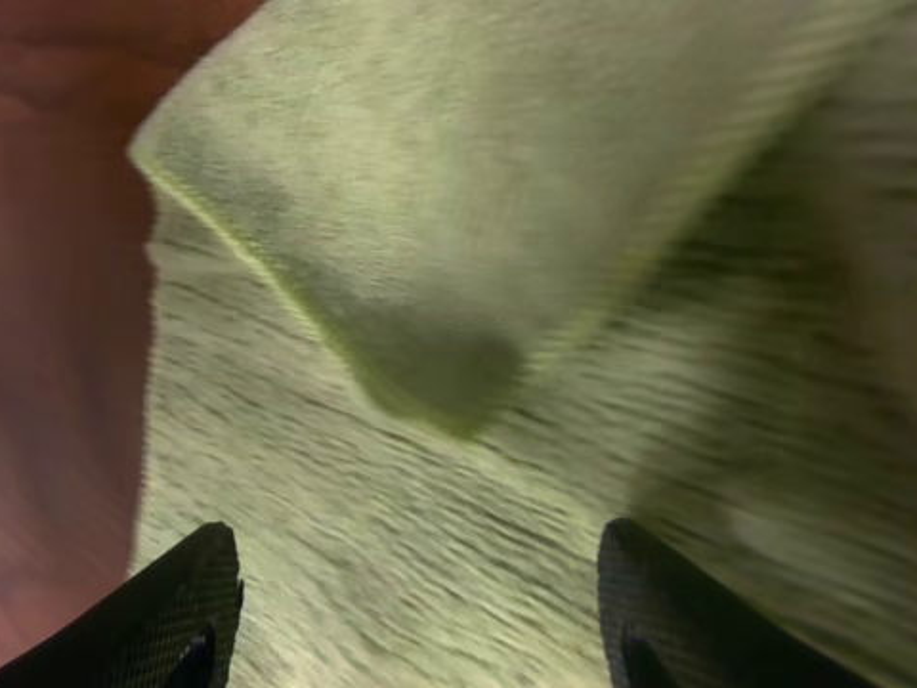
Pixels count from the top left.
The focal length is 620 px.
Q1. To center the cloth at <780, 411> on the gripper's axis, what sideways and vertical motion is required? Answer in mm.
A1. Jog 53 millimeters to the right and 26 millimeters up.

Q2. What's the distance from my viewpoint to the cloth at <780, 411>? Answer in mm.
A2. Approximately 87 millimeters.

